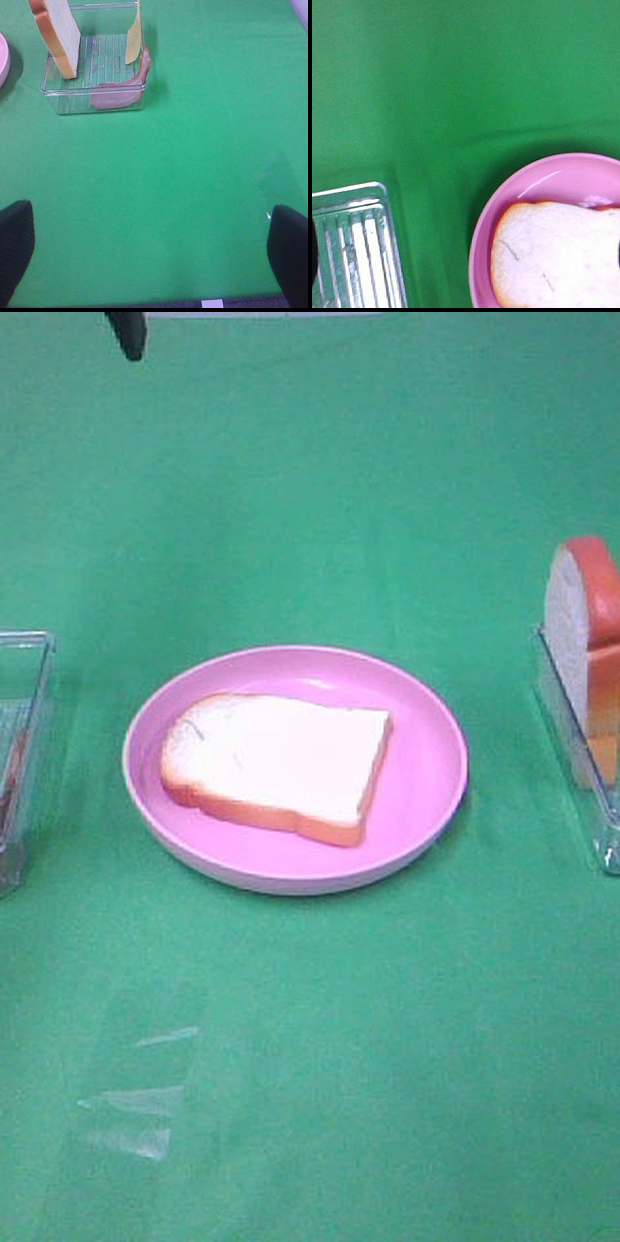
Point <362, 107> sits 39.8 centimeters from the camera.
The distance between the lens and the bread slice at <565, 264> is 38.4 centimeters.
The estimated depth of point <365, 230> from the camera is 38.3 centimeters.
The distance from the camera to the plate at <572, 173> is 39.8 centimeters.
The distance from the plate at <572, 173> to point <361, 127> is 17.8 centimeters.
